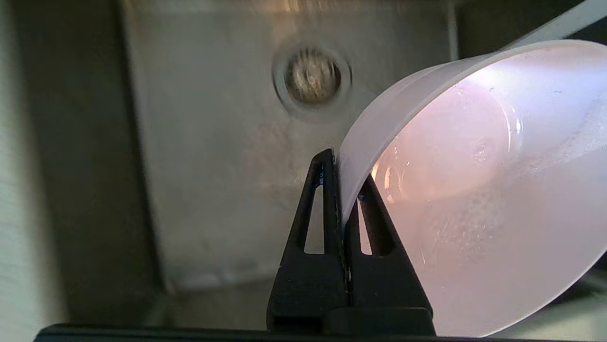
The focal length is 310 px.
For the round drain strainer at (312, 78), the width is 11 centimetres.
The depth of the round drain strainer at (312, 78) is 43 centimetres.
